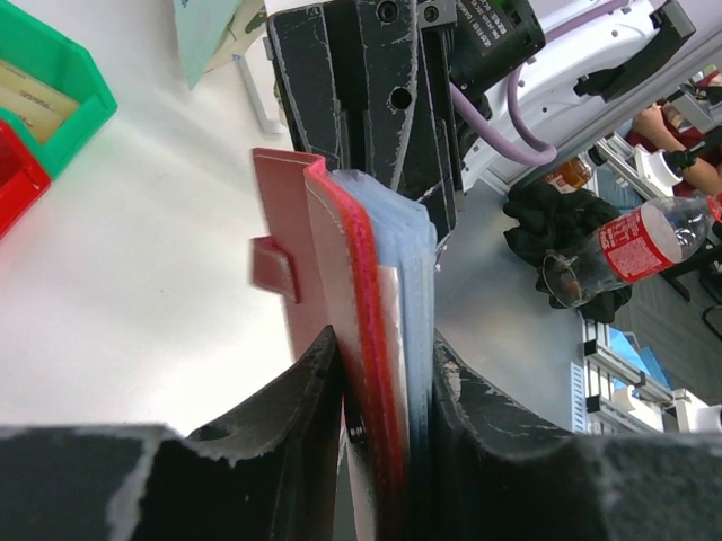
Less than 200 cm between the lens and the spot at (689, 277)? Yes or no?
No.
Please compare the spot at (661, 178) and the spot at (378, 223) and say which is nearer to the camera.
spot at (378, 223)
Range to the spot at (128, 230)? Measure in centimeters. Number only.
51.7
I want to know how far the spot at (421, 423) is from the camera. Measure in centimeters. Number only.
9.7
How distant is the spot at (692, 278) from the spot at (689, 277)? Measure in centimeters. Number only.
4.5
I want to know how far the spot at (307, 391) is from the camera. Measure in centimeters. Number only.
9.3
